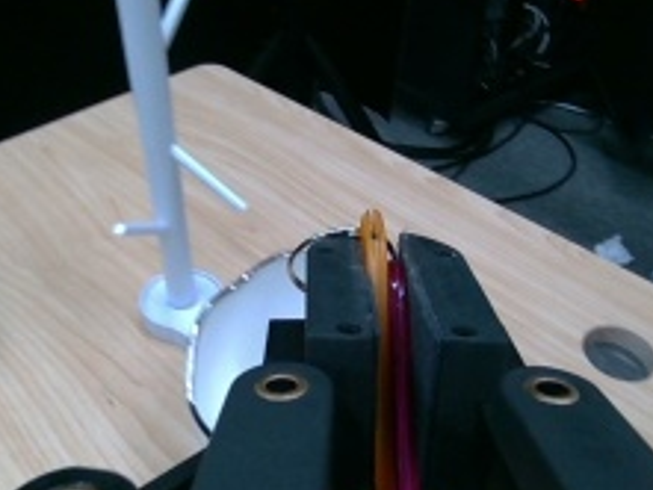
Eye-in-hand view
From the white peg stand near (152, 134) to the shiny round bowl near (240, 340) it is 125 millimetres.
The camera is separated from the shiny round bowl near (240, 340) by 367 millimetres.
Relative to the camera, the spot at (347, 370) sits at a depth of 78 millimetres.
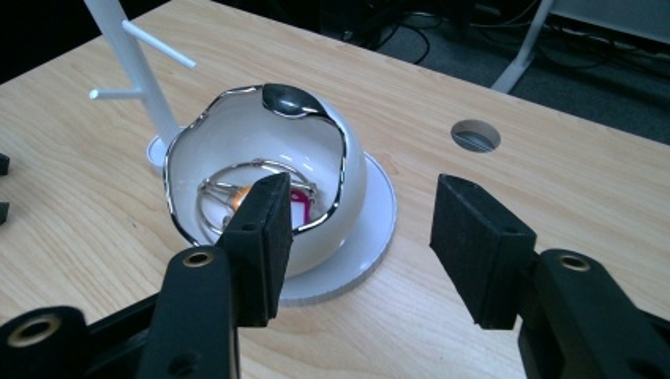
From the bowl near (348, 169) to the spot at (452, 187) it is 108 millimetres.
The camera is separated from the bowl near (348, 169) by 200 millimetres.
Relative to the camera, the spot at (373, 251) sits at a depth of 262 millimetres.
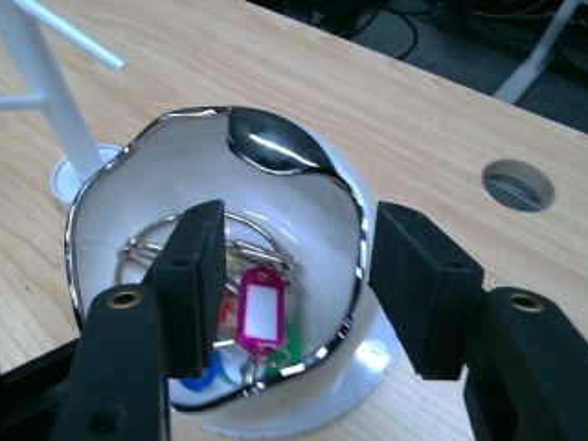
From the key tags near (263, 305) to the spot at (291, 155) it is 80 millimetres.
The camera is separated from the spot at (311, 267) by 205 millimetres.
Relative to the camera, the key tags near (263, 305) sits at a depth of 190 millimetres.
